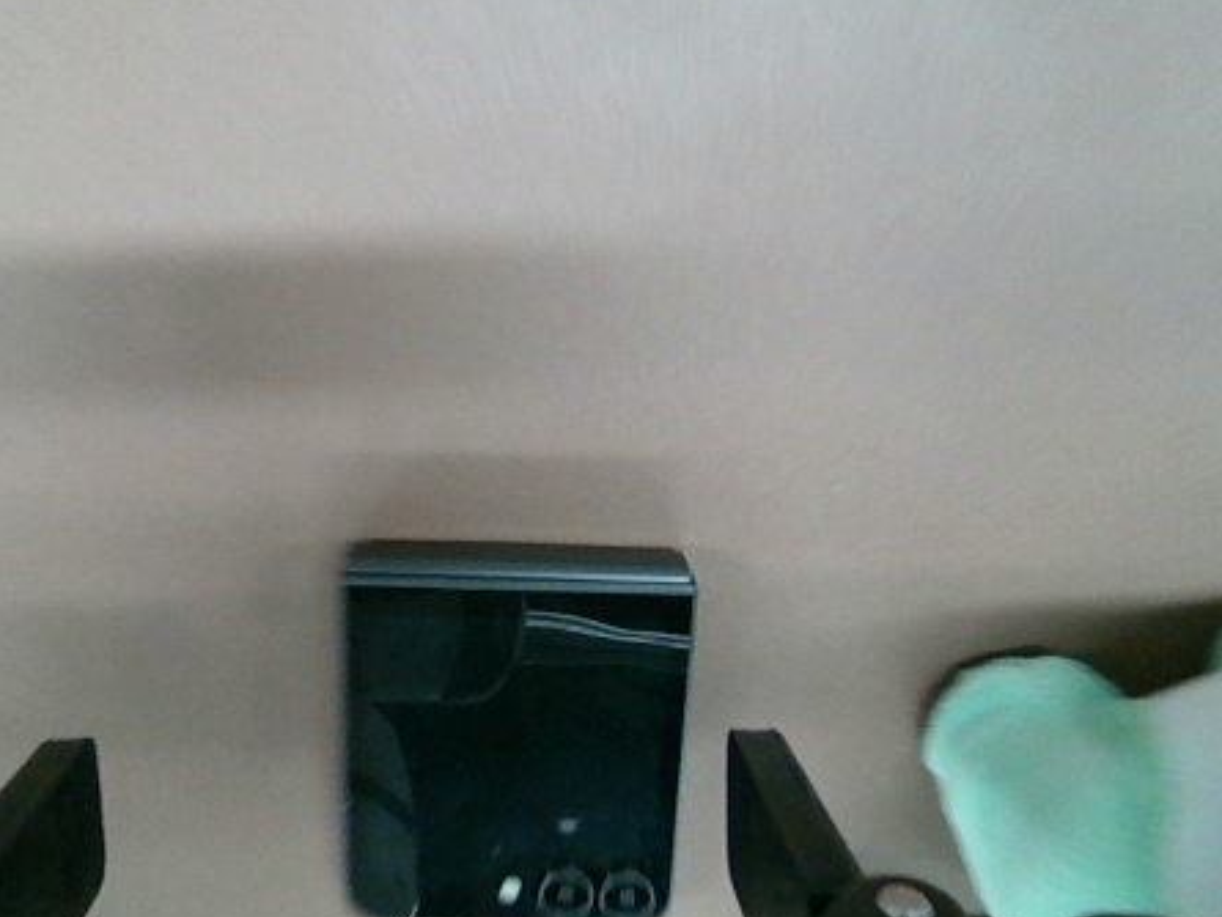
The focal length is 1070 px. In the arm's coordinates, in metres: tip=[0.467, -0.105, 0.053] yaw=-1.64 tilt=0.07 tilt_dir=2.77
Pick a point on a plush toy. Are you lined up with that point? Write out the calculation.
Plush toy: at (1195, 803)
Where the gripper would land: (430, 637)
Error right in the picture ≈ 0.121 m
Error up in the picture ≈ -0.010 m
Picture right, in the arm's axes = (cos(yaw), sin(yaw)) = (cos(-1.64), sin(-1.64)) = (-0.069, -0.998)
Picture up, in the arm's axes = (-sin(yaw), cos(yaw)) = (0.998, -0.069)
Move = error right · picture right + error up · picture up = 0.121 · (-0.069, -0.998) + (-0.010) · (0.998, -0.069) = (-0.018, -0.120) m
Goal = tip + move = (0.467, -0.105) + (-0.018, -0.120) = (0.449, -0.225) m
Distance to move = √((-0.018)² + (-0.120)²) = 0.121 m
Lined up (within 0.02 m)? 0.121 ≥ 0.02, so no
